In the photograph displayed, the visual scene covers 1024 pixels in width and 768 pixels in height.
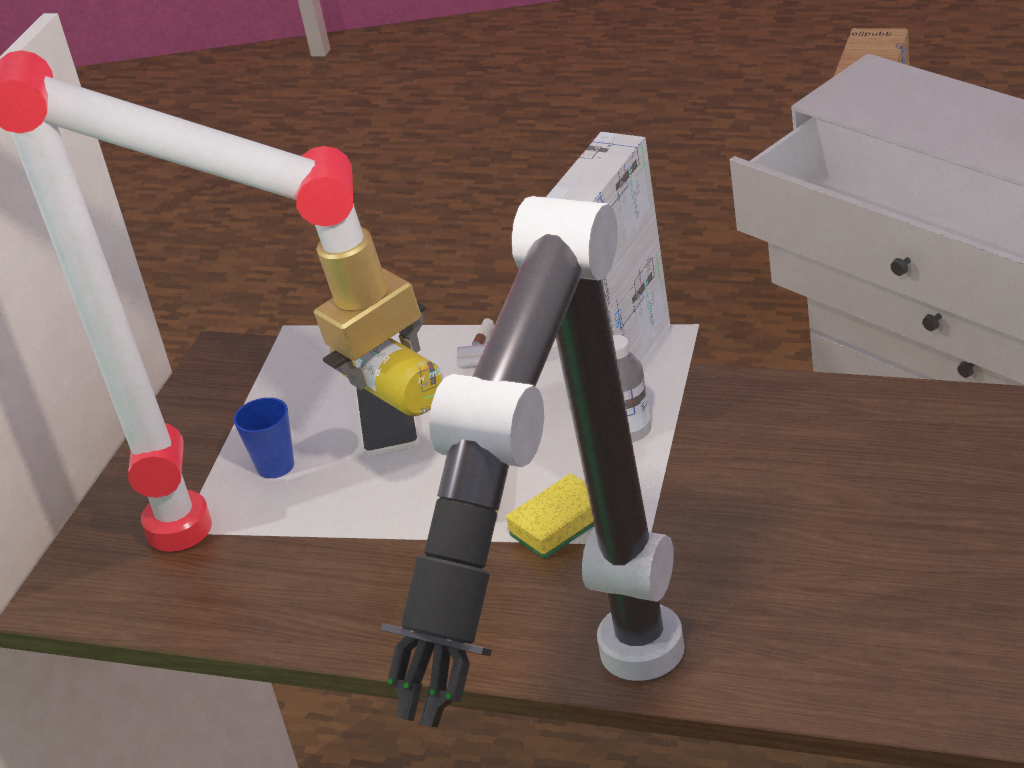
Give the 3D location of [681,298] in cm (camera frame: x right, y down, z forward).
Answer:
(35.3, -17.8, 421.3)

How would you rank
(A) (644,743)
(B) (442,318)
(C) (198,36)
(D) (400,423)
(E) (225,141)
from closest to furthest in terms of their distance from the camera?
(E) (225,141) < (D) (400,423) < (A) (644,743) < (B) (442,318) < (C) (198,36)

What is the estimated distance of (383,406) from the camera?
8.271ft

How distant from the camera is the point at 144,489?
2317mm

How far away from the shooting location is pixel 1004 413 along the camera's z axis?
2.338m

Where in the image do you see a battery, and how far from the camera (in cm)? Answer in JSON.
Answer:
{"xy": [483, 332], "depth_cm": 260.6}

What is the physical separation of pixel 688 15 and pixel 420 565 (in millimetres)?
3785

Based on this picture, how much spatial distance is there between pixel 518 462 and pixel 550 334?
0.128 meters

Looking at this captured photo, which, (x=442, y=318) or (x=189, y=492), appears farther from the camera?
(x=442, y=318)

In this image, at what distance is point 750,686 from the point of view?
205.7 centimetres

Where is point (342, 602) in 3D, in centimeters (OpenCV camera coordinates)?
(-18.9, 24.4, 225.5)

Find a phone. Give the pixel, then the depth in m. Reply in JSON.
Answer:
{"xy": [384, 425], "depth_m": 2.489}

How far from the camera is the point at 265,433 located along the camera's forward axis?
240.0 centimetres

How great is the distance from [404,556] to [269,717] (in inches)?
38.67

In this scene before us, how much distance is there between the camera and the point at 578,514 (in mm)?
2266

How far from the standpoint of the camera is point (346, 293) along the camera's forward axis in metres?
2.189

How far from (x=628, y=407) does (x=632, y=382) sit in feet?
0.113

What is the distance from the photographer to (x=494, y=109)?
4.981 m

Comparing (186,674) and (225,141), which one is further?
(186,674)
